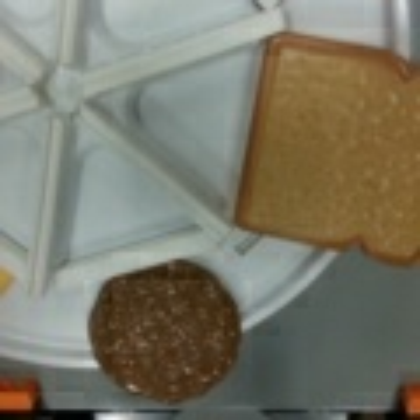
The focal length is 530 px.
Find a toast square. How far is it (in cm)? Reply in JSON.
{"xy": [327, 148], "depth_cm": 21.1}
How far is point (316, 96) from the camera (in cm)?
20.5
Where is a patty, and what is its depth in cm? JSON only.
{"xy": [166, 330], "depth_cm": 25.5}
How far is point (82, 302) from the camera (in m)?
0.26
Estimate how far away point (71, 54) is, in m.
0.20
